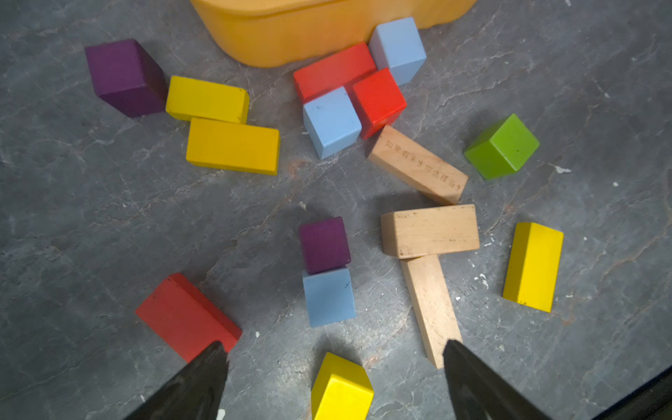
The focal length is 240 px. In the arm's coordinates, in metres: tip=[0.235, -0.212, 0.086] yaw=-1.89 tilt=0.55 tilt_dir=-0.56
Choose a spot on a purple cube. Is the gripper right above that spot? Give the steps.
Purple cube: at (127, 75)
Spot straight below the gripper: (322, 304)
Error right in the image ≈ -0.117 m
Error up in the image ≈ 0.131 m
Image right, in the arm's axes = (cos(yaw), sin(yaw)) = (cos(-1.89), sin(-1.89)) = (-0.314, -0.949)
Image up, in the arm's axes = (-sin(yaw), cos(yaw)) = (0.949, -0.314)
Move = error right * image right + error up * image up = -0.117 * (-0.314, -0.949) + 0.131 * (0.949, -0.314) = (0.161, 0.070) m
Target = tip + move = (0.235, -0.212) + (0.161, 0.070) = (0.396, -0.142) m
Length of the move = sqrt(0.161^2 + 0.070^2) = 0.176 m
Lined up (within 0.02 m)? 0.176 >= 0.02, so no
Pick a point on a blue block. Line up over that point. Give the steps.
Blue block: at (395, 44)
Spot straight below the gripper: (322, 304)
Error right in the image ≈ 0.052 m
Error up in the image ≈ 0.164 m
Image right, in the arm's axes = (cos(yaw), sin(yaw)) = (cos(-1.89), sin(-1.89)) = (-0.314, -0.949)
Image up, in the arm's axes = (-sin(yaw), cos(yaw)) = (0.949, -0.314)
Move = error right * image right + error up * image up = 0.052 * (-0.314, -0.949) + 0.164 * (0.949, -0.314) = (0.139, -0.101) m
Target = tip + move = (0.235, -0.212) + (0.139, -0.101) = (0.374, -0.313) m
Length of the move = sqrt(0.139^2 + (-0.101)^2) = 0.172 m
Already lined up (within 0.02 m)? 0.172 >= 0.02, so no
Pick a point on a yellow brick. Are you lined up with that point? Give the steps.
Yellow brick: at (537, 241)
Spot straight below the gripper: (322, 304)
Error right in the image ≈ 0.171 m
Error up in the image ≈ 0.033 m
Image right, in the arm's axes = (cos(yaw), sin(yaw)) = (cos(-1.89), sin(-1.89)) = (-0.314, -0.949)
Image up, in the arm's axes = (-sin(yaw), cos(yaw)) = (0.949, -0.314)
Move = error right * image right + error up * image up = 0.171 * (-0.314, -0.949) + 0.033 * (0.949, -0.314) = (-0.022, -0.173) m
Target = tip + move = (0.235, -0.212) + (-0.022, -0.173) = (0.213, -0.385) m
Length of the move = sqrt((-0.022)^2 + (-0.173)^2) = 0.174 m
Lined up (within 0.02 m)? 0.174 >= 0.02, so no
